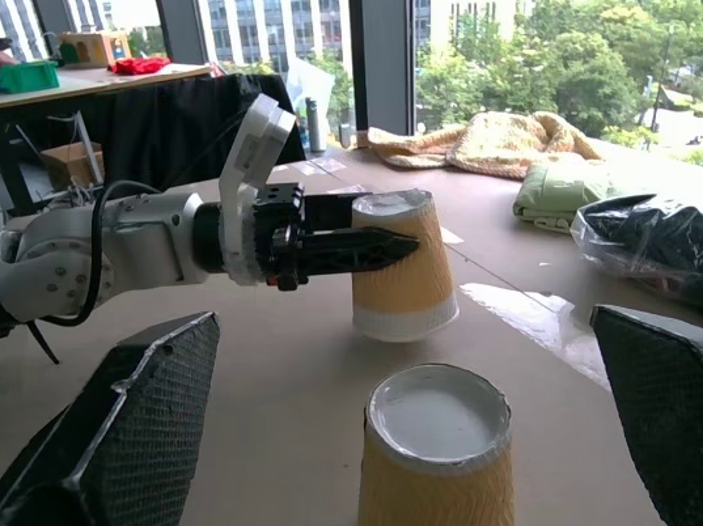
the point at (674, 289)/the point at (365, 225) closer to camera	the point at (365, 225)
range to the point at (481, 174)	67 cm
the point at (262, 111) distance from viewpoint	30 cm
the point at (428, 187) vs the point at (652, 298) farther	the point at (428, 187)
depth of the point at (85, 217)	31 cm
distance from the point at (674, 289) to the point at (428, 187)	32 cm
